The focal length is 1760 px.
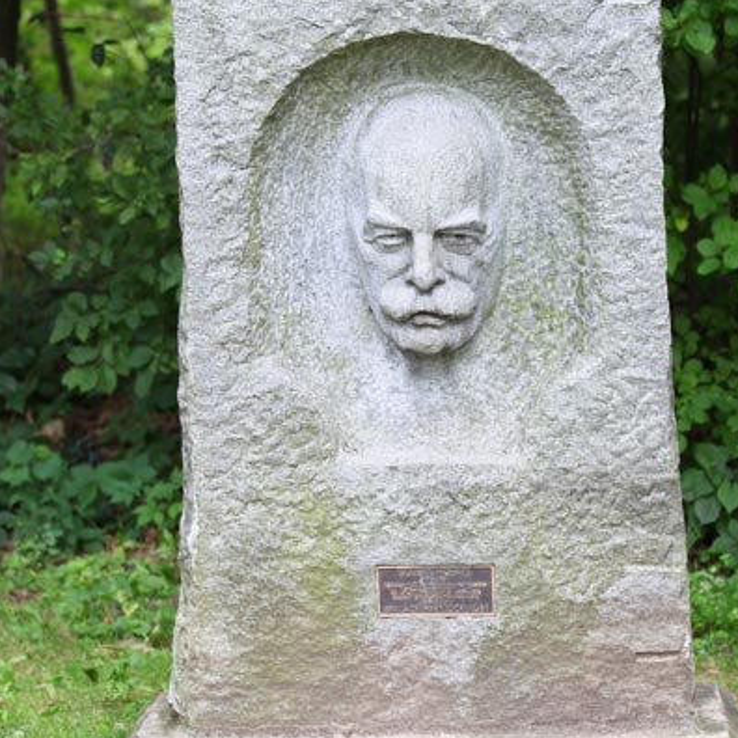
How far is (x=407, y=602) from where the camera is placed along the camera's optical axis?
389 centimetres

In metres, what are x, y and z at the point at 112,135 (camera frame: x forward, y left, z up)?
(6.08, 0.88, 0.81)

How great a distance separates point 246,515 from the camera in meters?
3.88

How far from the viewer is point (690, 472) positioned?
5826mm

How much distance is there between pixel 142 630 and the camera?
540 cm

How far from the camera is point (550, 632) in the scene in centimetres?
388

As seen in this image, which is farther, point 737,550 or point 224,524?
point 737,550

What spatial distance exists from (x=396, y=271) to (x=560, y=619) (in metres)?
0.85

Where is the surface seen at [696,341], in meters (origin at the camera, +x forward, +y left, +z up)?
(5.84, -1.09, 0.09)

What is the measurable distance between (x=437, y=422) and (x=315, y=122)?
0.72m

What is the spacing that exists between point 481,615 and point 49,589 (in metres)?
2.30

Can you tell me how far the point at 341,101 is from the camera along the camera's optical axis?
386cm

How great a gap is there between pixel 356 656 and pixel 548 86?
4.34ft

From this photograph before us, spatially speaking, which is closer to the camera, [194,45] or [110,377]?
[194,45]

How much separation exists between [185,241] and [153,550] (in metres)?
2.47

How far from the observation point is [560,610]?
152 inches

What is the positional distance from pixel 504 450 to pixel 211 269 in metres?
0.75

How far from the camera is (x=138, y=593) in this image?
569 cm

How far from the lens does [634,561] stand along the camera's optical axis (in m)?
3.84

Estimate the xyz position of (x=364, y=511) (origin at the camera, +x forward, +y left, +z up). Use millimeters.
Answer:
(3873, 10, -313)
